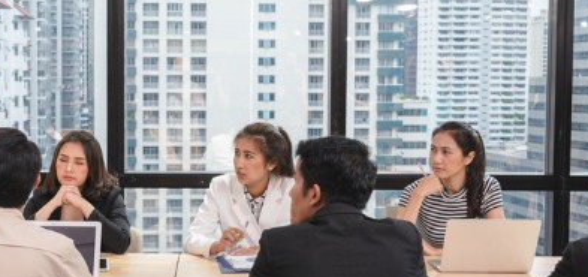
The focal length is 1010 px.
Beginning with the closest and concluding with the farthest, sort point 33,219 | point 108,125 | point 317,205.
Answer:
point 317,205 < point 33,219 < point 108,125

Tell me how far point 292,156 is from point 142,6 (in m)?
1.52

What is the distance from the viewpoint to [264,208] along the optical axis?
409 centimetres

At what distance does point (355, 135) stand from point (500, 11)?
39.1 inches

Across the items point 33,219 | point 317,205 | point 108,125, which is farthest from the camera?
point 108,125

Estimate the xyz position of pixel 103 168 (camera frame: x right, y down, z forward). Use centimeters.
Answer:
(-77, 12, 403)

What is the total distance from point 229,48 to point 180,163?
0.66 metres

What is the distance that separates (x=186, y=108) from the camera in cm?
537

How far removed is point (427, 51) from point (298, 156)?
9.25ft

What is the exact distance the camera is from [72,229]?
3095 mm

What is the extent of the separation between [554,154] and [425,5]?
1029 millimetres

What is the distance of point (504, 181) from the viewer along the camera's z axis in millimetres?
5456

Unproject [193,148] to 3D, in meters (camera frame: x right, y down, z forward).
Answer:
(-0.53, 0.06, 5.36)

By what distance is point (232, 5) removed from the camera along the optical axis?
211 inches

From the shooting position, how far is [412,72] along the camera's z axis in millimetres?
5496

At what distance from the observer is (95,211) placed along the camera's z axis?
3.71m

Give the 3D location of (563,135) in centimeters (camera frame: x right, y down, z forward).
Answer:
(137, -1, 544)

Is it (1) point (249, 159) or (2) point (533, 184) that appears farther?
(2) point (533, 184)

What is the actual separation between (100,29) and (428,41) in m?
1.74

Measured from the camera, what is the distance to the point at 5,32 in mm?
5290

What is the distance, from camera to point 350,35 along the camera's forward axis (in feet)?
17.8

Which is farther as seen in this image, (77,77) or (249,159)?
(77,77)
